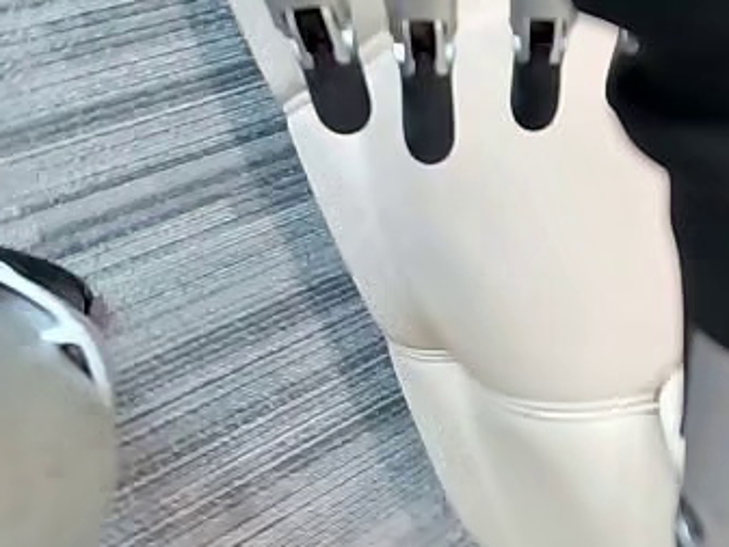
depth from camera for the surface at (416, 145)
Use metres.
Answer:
0.188 m.
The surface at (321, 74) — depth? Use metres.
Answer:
0.162 m.
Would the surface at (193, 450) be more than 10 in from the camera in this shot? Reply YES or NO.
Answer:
YES.
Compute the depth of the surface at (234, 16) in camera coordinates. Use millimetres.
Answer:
572 mm.
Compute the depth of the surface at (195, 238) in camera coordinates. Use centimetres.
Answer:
57.3 cm.
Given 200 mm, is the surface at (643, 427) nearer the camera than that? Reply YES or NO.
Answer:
NO.
